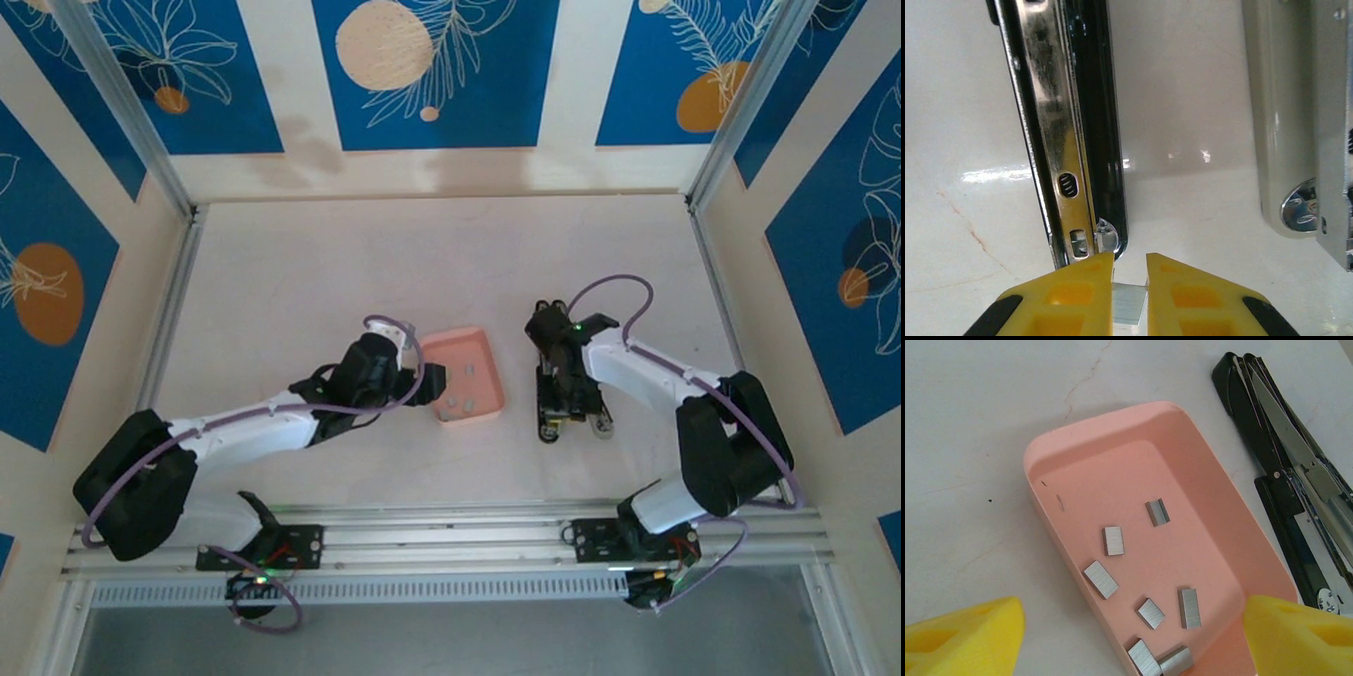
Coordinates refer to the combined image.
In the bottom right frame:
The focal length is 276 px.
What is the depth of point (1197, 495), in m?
0.23
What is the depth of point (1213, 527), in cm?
22.6
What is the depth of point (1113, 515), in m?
0.20
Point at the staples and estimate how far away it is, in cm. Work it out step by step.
Pixel: (1105, 580)
Opposite edges: (1089, 565), (1112, 593)
Apparent size = √((1112 - 1089)² + (593 - 565)²) = 36 px
Real size ≈ 2.4 cm
Depth = focal length × real size / apparent size = 276 × 2.4 / 36 = 18.4 cm
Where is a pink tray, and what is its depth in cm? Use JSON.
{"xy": [1080, 432], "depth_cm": 17.2}
